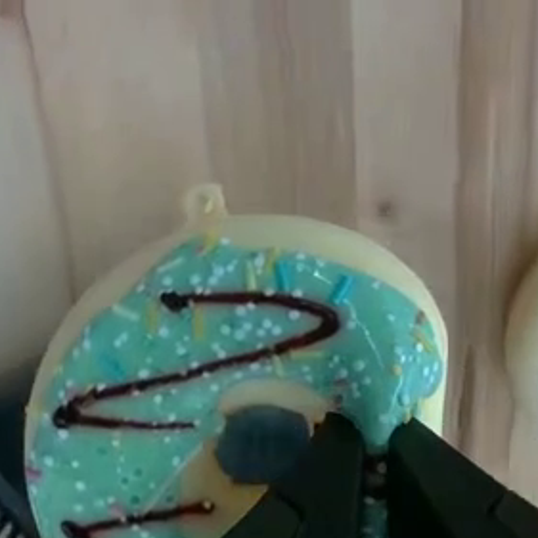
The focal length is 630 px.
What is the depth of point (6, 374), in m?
0.210
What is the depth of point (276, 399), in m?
0.097
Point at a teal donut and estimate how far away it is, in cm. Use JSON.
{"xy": [215, 410], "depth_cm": 9.7}
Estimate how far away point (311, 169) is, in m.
0.189
